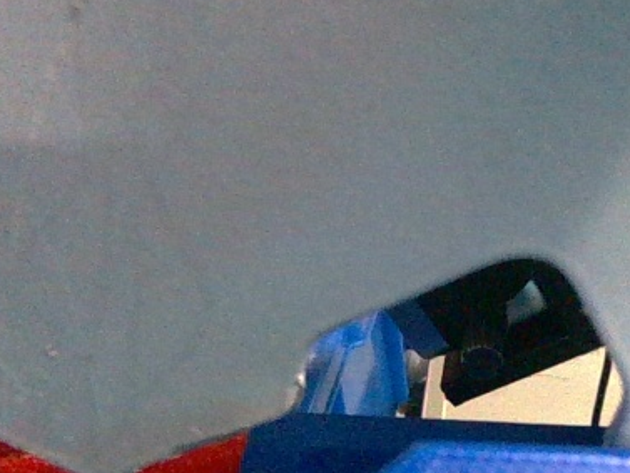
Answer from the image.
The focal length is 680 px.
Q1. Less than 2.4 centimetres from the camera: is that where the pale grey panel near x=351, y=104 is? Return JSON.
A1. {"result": false}

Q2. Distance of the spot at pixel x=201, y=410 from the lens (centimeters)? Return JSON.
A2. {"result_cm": 6.3}

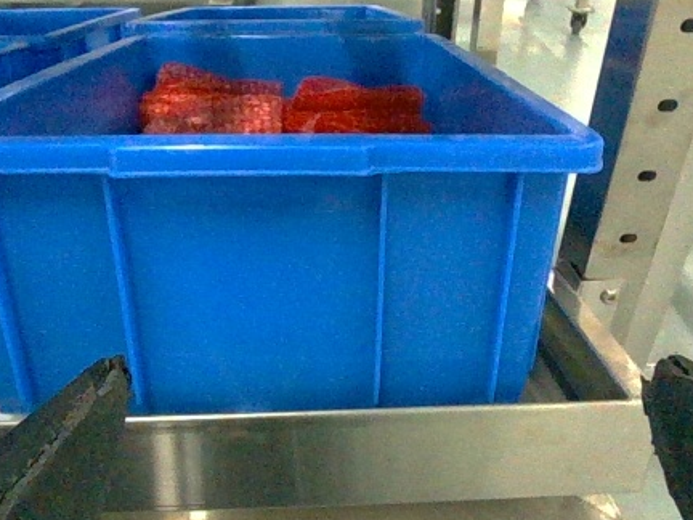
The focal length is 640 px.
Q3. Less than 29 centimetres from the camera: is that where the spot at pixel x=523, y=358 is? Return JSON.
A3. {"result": false}

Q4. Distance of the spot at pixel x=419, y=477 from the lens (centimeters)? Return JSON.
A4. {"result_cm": 37.7}

